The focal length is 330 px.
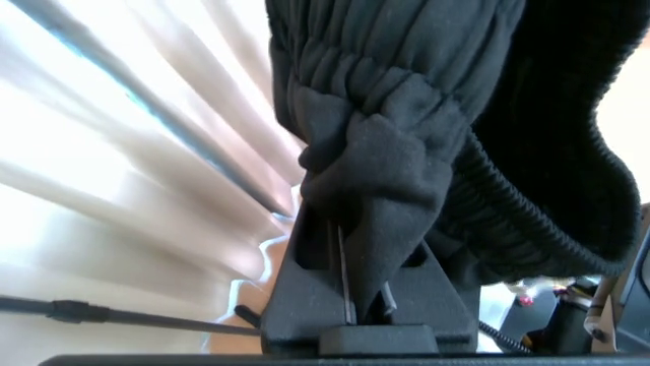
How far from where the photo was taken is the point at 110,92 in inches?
26.22

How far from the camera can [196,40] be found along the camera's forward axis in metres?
0.770

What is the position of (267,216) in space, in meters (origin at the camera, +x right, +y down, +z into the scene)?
(-0.206, 0.121, 1.257)

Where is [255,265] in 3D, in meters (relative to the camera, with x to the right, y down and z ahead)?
(-0.265, 0.324, 1.318)

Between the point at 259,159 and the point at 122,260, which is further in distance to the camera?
the point at 259,159

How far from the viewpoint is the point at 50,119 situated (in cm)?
62.3

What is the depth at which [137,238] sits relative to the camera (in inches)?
34.30

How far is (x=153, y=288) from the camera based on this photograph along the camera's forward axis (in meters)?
0.970

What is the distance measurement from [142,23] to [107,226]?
0.467m

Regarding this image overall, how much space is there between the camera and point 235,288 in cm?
135.2

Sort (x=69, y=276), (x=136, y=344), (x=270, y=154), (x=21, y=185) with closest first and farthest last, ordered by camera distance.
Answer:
(x=21, y=185)
(x=69, y=276)
(x=136, y=344)
(x=270, y=154)

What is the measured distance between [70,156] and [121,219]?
0.194m

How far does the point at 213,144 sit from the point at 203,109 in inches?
3.88

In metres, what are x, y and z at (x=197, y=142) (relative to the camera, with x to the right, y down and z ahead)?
(-0.334, -0.110, 0.889)

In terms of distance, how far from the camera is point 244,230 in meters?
1.257

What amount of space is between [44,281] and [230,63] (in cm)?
66.2

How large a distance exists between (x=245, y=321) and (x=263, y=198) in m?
0.493

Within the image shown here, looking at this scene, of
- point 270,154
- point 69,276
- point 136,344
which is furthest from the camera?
point 270,154

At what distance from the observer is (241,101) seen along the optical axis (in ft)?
3.152

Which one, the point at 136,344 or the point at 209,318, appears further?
the point at 209,318

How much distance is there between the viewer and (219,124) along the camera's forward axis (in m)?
0.960

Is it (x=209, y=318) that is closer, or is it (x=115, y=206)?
(x=115, y=206)

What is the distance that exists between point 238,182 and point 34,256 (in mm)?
535
